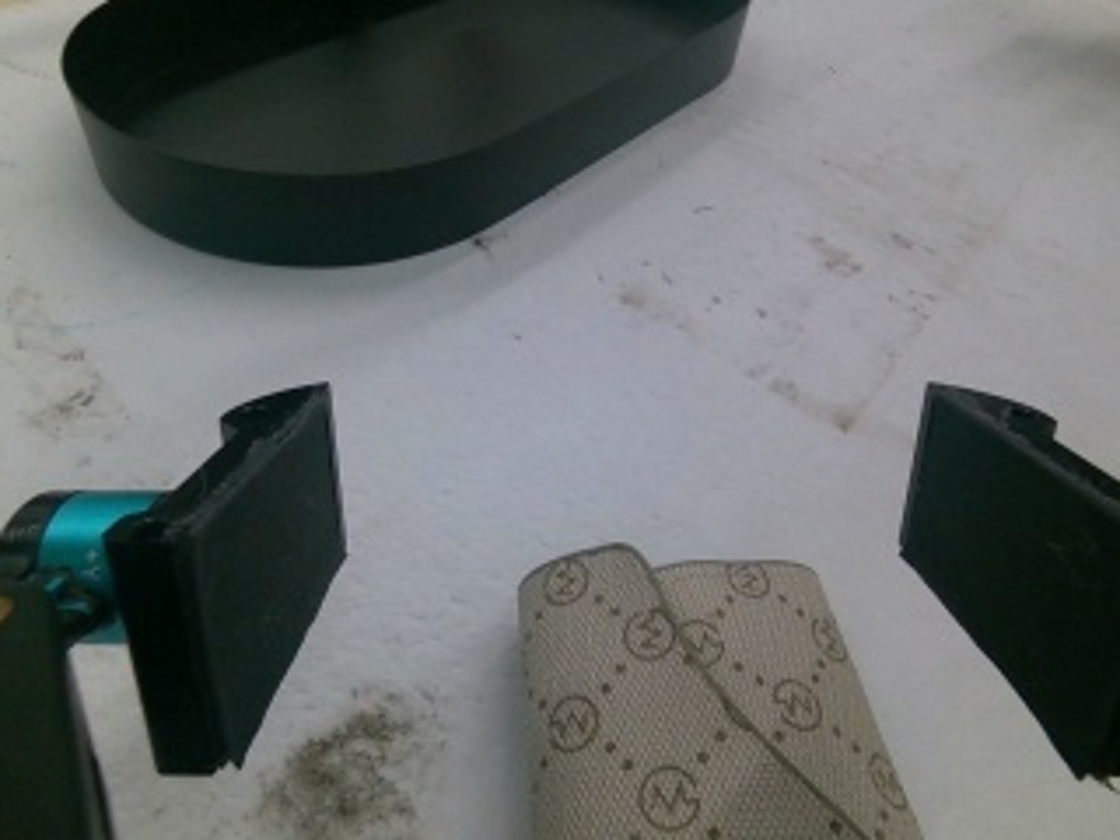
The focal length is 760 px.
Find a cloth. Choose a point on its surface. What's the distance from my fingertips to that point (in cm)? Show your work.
Where the fingertips would meet: at (621, 470), depth ~ 11.4 cm
Cloth: at (708, 712), depth ~ 11.5 cm
Ahead = object depth - fingertip depth = 11.5 - 11.4 = 0.1 cm
Right of the fingertips ~ 1.4 cm
Down from the fingertips ~ 3.7 cm
Distance = sqrt(ahead**2 + right**2 + down**2) = sqrt(0.1**2 + 1.4**2 + 3.7**2) = 4.0 cm
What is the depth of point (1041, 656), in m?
0.079
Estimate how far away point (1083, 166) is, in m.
0.328
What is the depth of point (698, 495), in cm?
18.2
